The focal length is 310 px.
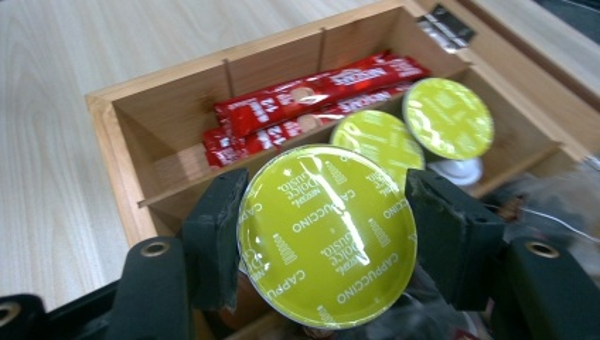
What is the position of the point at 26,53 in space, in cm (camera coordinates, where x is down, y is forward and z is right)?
(-10.7, 28.2, -25.2)

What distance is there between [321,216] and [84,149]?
0.24 metres

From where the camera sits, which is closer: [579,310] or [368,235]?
[579,310]

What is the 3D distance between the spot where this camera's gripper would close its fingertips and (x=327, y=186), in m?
0.03

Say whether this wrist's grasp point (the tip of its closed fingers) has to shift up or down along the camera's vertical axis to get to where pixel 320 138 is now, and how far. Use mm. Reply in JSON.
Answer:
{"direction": "up", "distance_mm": 24}

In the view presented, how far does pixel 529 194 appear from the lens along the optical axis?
15.9cm

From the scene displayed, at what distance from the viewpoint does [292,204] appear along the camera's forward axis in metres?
0.08

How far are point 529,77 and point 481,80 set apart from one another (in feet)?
0.08

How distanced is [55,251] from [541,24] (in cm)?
50.7

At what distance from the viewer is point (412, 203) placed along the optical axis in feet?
0.29

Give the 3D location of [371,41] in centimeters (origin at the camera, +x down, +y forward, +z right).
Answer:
(-9.9, 23.7, 5.6)

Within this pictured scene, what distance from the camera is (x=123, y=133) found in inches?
6.30

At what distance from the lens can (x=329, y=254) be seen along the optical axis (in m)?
0.07

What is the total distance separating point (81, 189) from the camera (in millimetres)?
220

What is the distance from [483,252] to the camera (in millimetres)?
67

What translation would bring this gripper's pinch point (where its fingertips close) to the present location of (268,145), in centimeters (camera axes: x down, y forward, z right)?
(-2.1, 7.5, -2.8)

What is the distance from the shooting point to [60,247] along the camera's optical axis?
200mm

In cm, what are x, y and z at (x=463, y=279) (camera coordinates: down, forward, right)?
(2.5, 6.9, 3.7)

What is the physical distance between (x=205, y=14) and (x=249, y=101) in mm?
183

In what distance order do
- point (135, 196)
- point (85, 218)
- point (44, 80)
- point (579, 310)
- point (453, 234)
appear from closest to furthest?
point (579, 310)
point (453, 234)
point (135, 196)
point (85, 218)
point (44, 80)

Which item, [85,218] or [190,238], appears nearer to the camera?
[190,238]

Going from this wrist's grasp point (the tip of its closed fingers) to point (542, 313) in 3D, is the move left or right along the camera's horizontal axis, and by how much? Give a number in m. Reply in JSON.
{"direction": "right", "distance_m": 0.030}

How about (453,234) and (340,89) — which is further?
(340,89)

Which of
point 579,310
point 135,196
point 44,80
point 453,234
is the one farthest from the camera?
point 44,80

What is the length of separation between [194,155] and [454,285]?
0.654ft

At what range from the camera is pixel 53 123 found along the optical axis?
246mm

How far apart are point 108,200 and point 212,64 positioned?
0.407 ft
